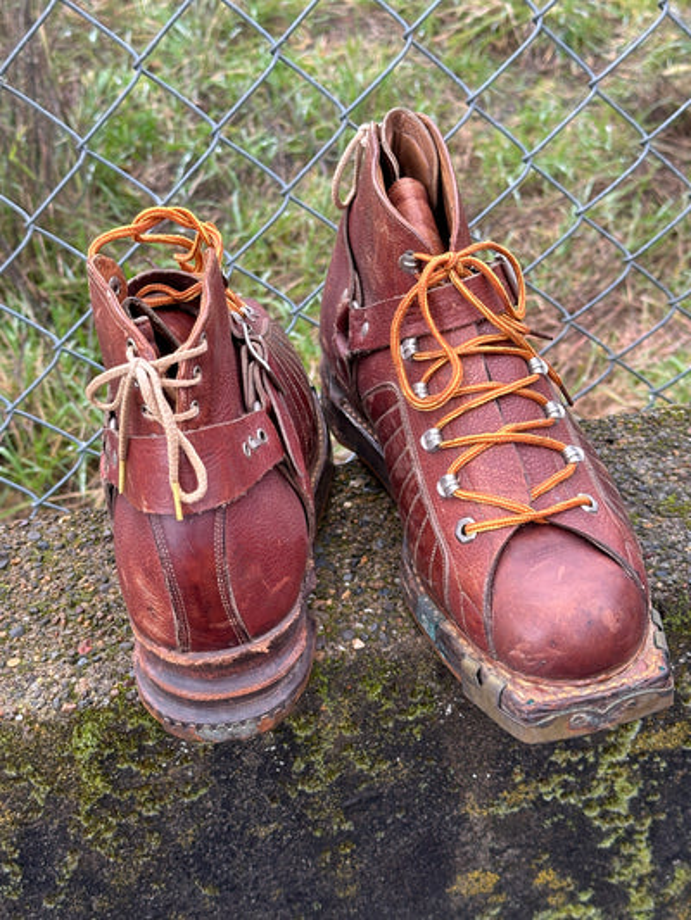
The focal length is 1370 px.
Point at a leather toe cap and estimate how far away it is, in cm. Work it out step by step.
Pixel: (564, 606)
Endpoints: (500, 560), (631, 656)
Apparent size = √((631 − 500)² + (656 − 560)²) = 162 px
Real size ≈ 6.7 cm
Distance = focal length × real size ÷ apparent size = 1370 × 6.7 ÷ 162 = 56.7 cm
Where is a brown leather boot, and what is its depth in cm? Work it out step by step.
Pixel: (482, 456)
Endpoints: (358, 135), (591, 730)
Apparent size = √((591 − 358)² + (730 − 135)²) = 639 px
Real size ≈ 28.7 cm
Distance = focal length × real size ÷ apparent size = 1370 × 28.7 ÷ 639 = 61.5 cm
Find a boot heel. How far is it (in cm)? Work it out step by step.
Pixel: (227, 682)
Endpoints: (144, 705), (311, 658)
Apparent size = √((311 − 144)² + (705 − 658)²) = 173 px
Real size ≈ 7.5 cm
Distance = focal length × real size ÷ apparent size = 1370 × 7.5 ÷ 173 = 59.4 cm
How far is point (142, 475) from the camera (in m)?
0.556
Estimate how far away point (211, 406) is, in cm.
56.3
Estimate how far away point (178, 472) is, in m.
0.549
